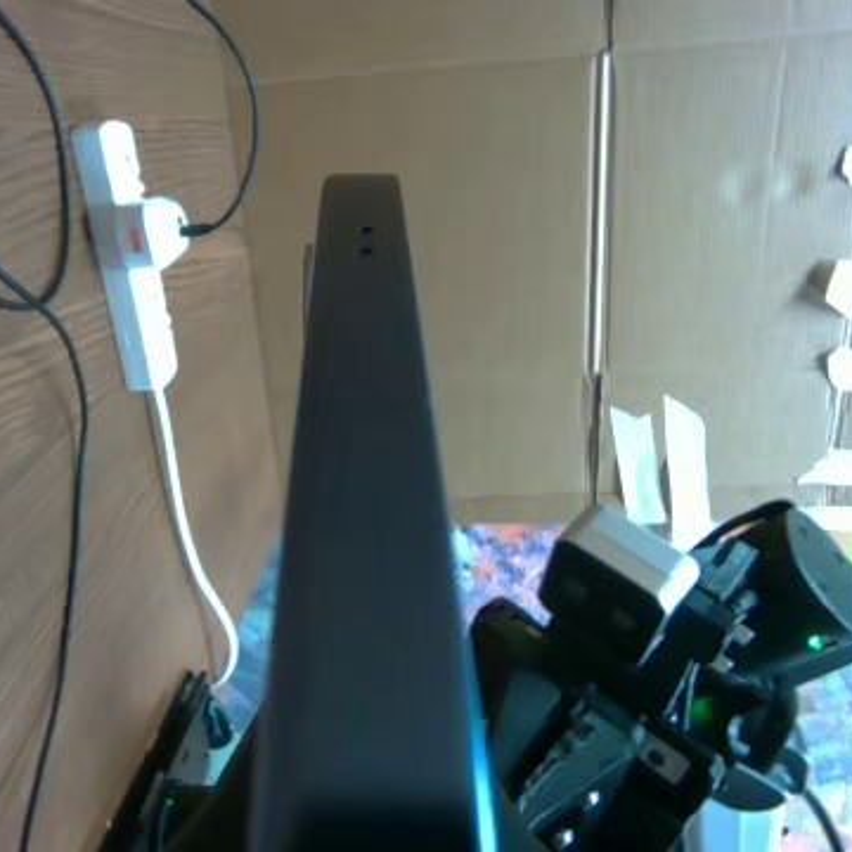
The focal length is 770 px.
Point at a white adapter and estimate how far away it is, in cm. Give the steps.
Location: (138, 223)
Endpoints: (116, 121), (169, 378)
Size in the image = √((169 - 116)² + (378 - 121)²) = 262 px
Real size ≈ 20.3 cm
Depth = focal length · real size / size in the image = 770 · 20.3 / 262 = 59.7 cm
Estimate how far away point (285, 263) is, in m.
0.995
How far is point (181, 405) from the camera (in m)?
0.741
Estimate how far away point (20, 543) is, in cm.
47.4
